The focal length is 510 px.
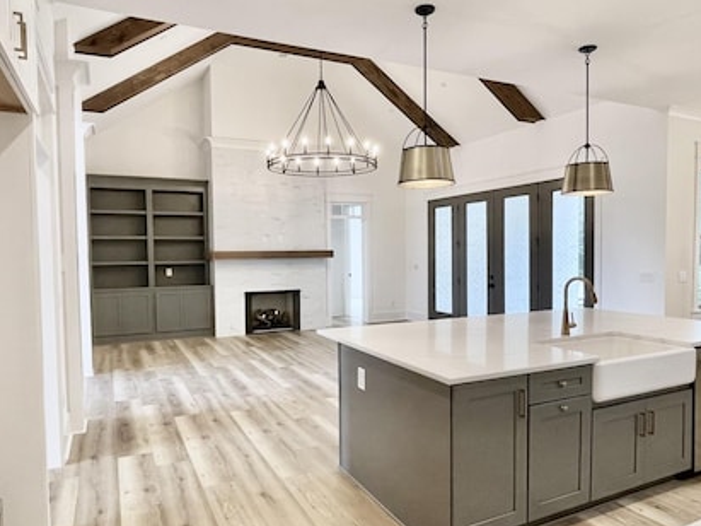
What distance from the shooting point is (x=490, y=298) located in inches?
310

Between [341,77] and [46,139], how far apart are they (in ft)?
21.2

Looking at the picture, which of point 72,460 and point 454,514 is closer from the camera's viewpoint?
point 454,514

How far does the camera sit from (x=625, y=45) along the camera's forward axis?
3.78m

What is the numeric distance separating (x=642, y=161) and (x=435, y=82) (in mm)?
3093

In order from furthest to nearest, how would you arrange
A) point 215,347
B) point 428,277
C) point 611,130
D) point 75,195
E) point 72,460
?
point 428,277 → point 215,347 → point 611,130 → point 75,195 → point 72,460

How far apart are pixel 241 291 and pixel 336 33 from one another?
5.41 meters

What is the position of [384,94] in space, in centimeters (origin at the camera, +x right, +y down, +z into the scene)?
(57, -275, 842)

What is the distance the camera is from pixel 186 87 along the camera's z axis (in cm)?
845

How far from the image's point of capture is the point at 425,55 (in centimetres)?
389

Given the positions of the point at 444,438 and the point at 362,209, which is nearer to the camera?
the point at 444,438

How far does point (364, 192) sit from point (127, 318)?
15.3 ft

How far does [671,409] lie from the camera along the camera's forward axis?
2808 millimetres

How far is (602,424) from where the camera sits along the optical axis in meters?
2.55

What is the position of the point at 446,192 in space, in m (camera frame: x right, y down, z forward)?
(1.66, -1.22, 8.84)

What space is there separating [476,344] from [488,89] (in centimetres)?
511

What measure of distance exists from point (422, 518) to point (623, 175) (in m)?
4.97

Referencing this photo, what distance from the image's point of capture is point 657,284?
5478 mm

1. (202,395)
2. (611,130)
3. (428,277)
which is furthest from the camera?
(428,277)

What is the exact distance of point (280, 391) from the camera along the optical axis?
16.3 feet

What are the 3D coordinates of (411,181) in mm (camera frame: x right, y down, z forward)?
(408, -533, 3379)

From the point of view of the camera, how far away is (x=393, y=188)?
9975mm

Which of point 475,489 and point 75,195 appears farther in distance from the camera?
point 75,195
